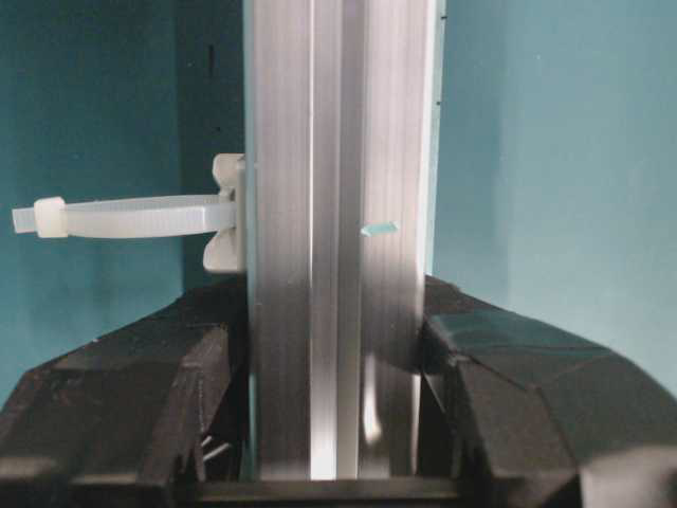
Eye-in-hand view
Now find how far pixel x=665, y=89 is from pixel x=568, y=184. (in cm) approx. 3.2 centimetres
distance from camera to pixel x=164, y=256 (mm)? approx. 175 millimetres
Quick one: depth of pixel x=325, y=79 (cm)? approx. 11.1 centimetres
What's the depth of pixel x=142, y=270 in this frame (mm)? approx. 176 millimetres
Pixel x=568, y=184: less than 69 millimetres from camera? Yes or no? no
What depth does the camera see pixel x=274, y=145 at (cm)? approx. 11.1 centimetres
